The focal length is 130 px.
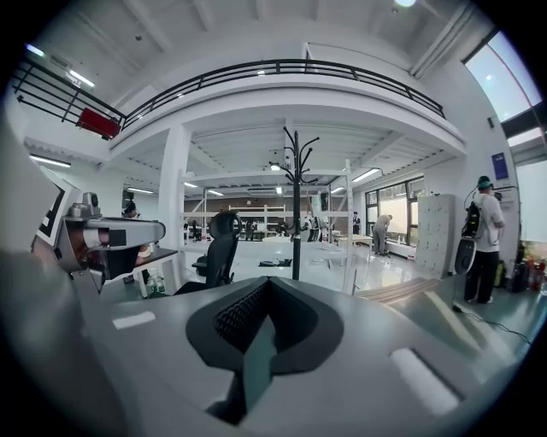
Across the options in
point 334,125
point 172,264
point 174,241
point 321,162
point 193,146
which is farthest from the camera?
point 321,162

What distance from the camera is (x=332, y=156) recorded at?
2.806 meters

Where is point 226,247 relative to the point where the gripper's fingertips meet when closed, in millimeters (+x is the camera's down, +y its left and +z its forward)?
(144, 278, 643)

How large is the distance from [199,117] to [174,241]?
1.530m

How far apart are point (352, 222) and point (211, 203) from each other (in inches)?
204.31

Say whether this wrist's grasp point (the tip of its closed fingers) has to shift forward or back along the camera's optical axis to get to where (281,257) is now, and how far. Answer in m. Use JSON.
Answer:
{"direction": "forward", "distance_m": 1.109}

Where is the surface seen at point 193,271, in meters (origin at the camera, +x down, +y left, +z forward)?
(0.782, 1.085, 1.524)

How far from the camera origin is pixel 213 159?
9.656 feet

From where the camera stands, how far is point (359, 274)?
8.319 ft

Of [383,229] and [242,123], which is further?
[383,229]

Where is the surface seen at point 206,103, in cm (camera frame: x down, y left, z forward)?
(-139.0, 82.6, 120.1)

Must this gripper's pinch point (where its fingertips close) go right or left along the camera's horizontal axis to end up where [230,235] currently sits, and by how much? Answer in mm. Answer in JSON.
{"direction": "left", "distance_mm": 246}

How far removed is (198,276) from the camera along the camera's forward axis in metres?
1.378

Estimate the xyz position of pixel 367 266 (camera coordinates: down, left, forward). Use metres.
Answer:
(1.389, -2.547, 2.858)

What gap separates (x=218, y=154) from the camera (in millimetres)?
2684

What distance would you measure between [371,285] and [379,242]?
7.544ft

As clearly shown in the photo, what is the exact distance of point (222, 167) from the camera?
3466 mm

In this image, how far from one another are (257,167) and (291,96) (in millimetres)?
2538

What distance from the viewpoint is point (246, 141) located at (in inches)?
88.51

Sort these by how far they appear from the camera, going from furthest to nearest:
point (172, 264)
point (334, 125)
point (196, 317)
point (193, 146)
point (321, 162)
point (321, 162)
point (193, 146)
point (334, 125)
point (172, 264)
point (196, 317)

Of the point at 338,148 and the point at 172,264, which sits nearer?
the point at 172,264

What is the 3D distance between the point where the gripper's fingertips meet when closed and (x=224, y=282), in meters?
0.984

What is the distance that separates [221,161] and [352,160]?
3412mm

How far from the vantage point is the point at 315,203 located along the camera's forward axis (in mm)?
1229

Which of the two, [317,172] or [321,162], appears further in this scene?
[321,162]

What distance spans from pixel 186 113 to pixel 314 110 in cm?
160.3

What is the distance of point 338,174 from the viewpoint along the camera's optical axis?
1.161 m
